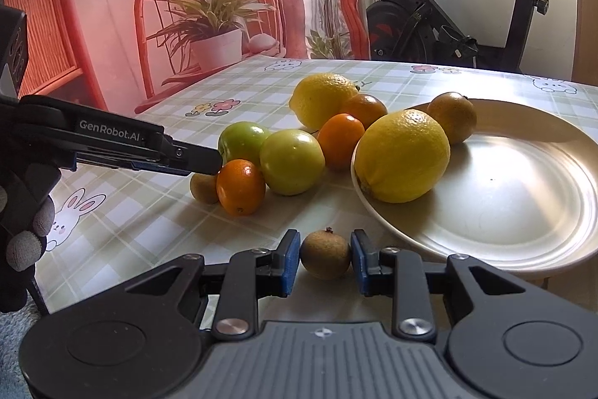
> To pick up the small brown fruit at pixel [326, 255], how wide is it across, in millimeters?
24
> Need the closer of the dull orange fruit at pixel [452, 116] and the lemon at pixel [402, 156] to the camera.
lemon
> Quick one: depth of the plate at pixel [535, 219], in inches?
6.1
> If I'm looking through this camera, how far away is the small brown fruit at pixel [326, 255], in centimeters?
12.6
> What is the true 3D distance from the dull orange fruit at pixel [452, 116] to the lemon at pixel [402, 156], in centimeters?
8.2
